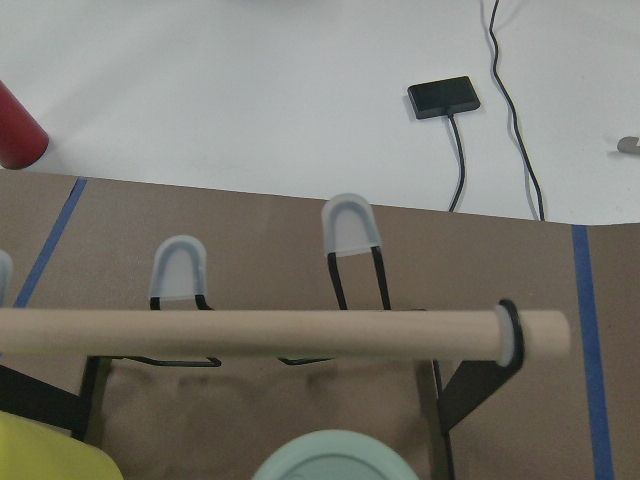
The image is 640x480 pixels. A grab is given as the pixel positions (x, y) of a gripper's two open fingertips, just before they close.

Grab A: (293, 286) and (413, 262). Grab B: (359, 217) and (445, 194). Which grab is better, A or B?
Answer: A

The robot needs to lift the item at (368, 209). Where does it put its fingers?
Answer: [[302, 270], [402, 255]]

